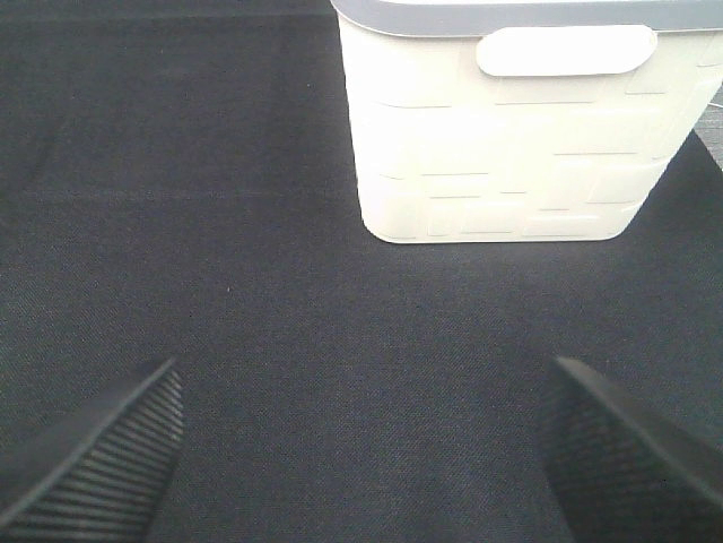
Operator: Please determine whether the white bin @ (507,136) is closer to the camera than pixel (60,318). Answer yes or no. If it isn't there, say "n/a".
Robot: Yes.
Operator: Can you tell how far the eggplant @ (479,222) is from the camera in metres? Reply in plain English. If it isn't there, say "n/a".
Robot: n/a
